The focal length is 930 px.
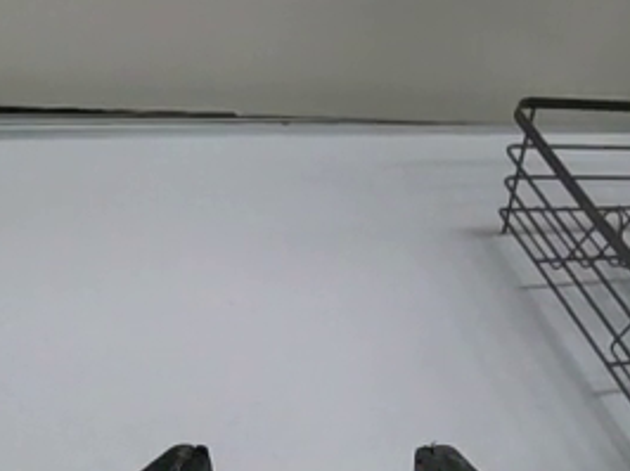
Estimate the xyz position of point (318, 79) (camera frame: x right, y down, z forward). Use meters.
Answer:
(0.004, -0.135, 0.839)

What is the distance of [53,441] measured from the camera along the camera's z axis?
19.32 inches

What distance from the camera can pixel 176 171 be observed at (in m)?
0.710

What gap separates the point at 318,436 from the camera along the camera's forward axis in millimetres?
541

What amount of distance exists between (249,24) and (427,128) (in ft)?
0.620

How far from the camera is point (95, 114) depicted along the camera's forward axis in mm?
770

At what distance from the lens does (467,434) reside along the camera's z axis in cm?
57.3

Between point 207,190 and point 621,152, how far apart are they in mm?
447

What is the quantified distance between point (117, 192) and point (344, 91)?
268 millimetres

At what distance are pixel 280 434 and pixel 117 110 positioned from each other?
0.360 meters

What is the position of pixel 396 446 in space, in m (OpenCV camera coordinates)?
(0.050, 0.128, 0.550)

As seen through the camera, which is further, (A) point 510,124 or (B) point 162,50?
(A) point 510,124

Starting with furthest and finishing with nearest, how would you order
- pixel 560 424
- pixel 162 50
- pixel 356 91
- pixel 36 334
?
pixel 356 91, pixel 162 50, pixel 560 424, pixel 36 334

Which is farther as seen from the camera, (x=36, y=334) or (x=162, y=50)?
(x=162, y=50)

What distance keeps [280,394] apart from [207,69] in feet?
1.094

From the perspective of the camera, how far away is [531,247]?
75.5 cm

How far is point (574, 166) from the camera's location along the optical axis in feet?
2.871

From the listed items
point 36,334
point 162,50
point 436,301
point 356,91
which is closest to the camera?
point 36,334

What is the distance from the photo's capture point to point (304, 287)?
2.106 feet

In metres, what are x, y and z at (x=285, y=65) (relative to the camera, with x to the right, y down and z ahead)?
(-0.025, -0.143, 0.818)

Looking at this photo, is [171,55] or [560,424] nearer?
[560,424]

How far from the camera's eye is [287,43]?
0.805 metres

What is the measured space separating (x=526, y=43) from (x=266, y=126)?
27.8cm
